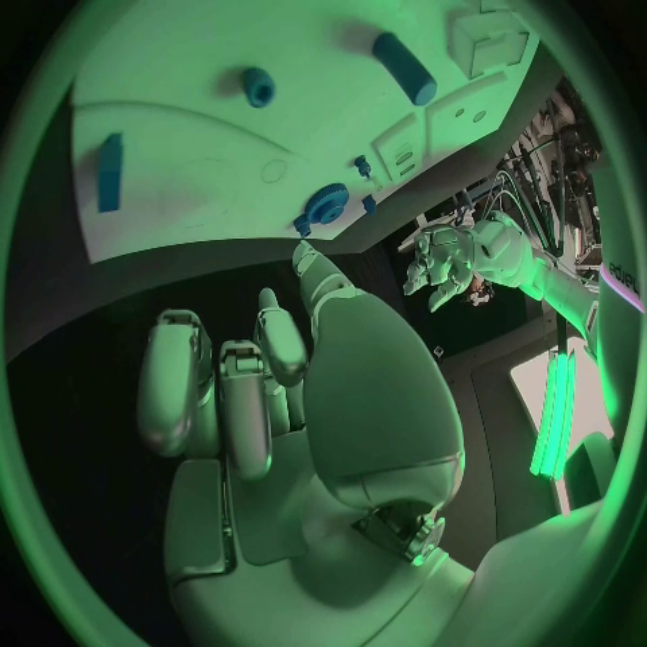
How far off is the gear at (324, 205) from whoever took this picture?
0.203 m.
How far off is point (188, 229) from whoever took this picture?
0.132 m.
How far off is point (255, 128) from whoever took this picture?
0.077 m.
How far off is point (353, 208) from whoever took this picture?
0.287 m.
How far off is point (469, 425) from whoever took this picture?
1.412 m.
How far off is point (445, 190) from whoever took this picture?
0.406 m.
